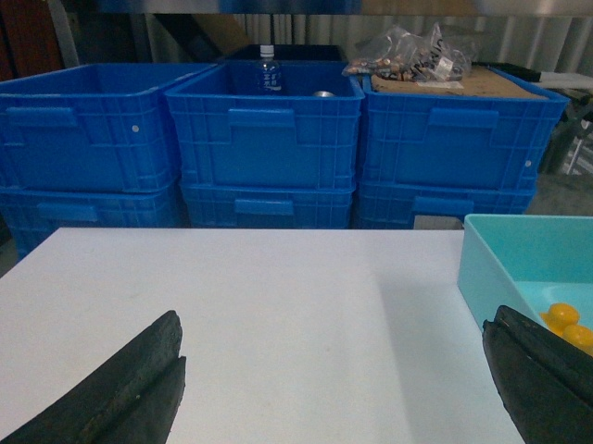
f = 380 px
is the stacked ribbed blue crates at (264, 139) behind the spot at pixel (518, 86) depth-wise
no
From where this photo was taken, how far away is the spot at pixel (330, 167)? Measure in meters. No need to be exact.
Close to 0.63 meters.
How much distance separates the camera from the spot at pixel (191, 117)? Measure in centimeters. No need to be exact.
That's 60 centimeters.
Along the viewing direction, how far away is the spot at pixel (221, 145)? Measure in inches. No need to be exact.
Its depth is about 24 inches.
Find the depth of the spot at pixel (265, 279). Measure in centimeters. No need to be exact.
Its depth is about 52 centimeters.
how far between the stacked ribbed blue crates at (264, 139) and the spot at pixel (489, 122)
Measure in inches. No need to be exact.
14 inches or so.
